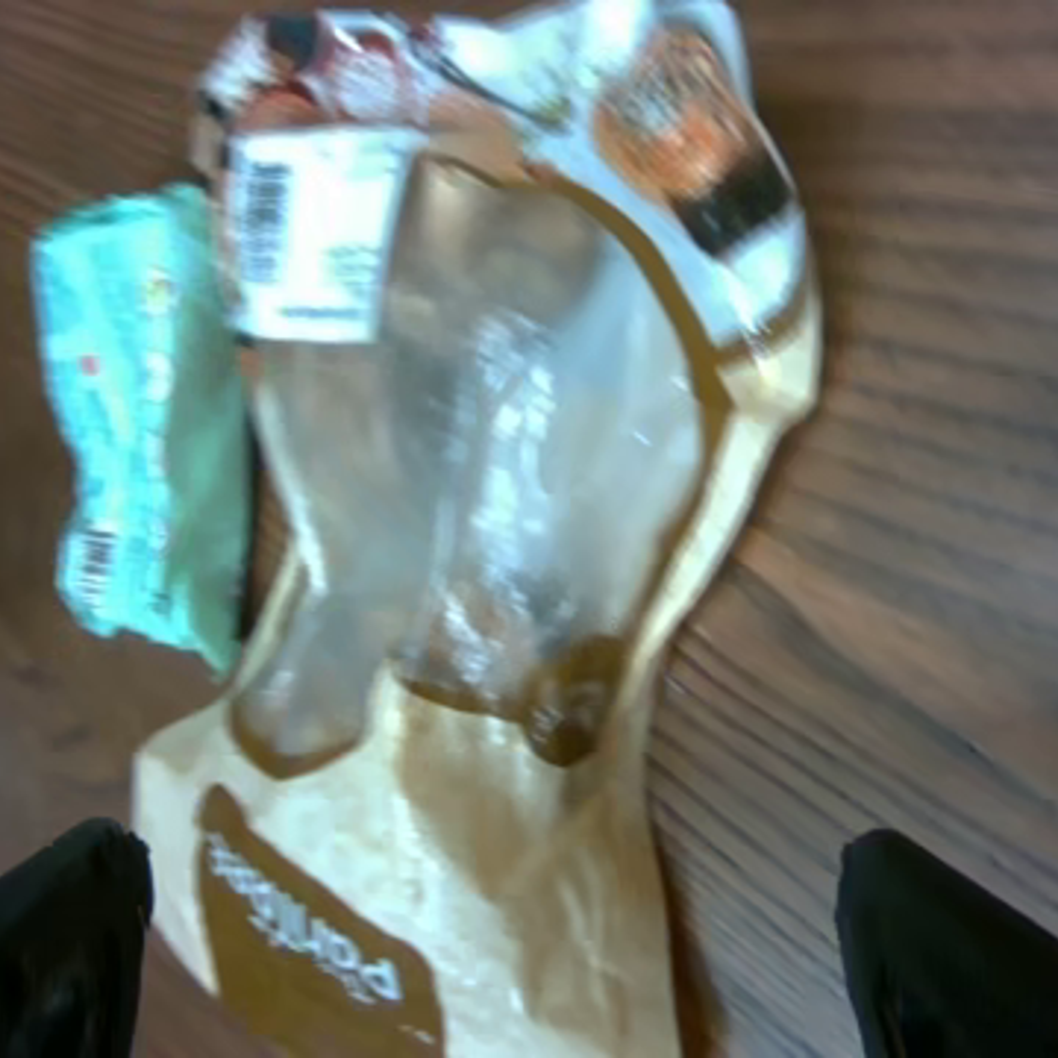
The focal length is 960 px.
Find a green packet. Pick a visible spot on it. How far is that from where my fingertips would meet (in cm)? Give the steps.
Where the fingertips would meet: at (512, 875), depth ≈ 9.5 cm
Green packet: at (133, 336), depth ≈ 23.1 cm
Ahead = object depth - fingertip depth = 23.1 - 9.5 = 13.6 cm
Right of the fingertips ≈ -9.2 cm
Down from the fingertips ≈ -8.1 cm
Straight-line distance = sqrt(ahead^2 + right^2 + down^2) = sqrt(13.6^2 + (-9.2)^2 + (-8.1)^2) = 18.3 cm
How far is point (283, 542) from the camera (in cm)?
24.2
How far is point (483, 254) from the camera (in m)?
0.16
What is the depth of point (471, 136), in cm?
16.1
